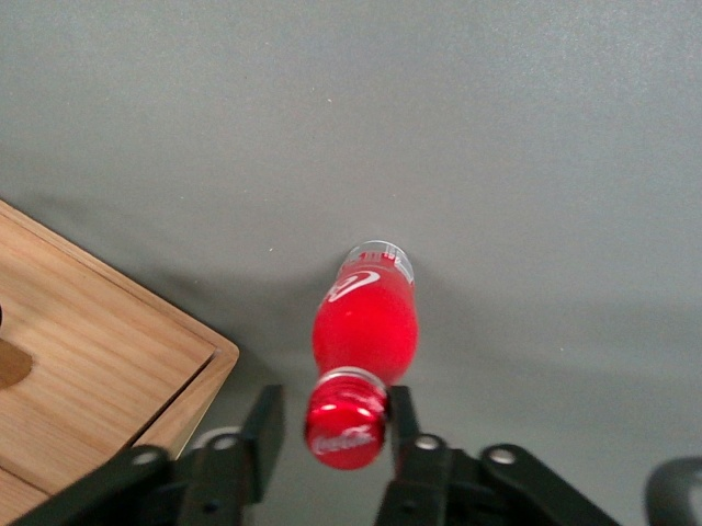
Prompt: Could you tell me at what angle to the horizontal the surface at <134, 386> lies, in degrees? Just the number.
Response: 88

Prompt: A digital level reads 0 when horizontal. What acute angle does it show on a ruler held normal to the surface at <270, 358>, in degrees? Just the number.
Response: 90

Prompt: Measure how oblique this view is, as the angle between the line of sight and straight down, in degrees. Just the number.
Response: 17

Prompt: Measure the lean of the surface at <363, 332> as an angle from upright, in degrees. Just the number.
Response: 28

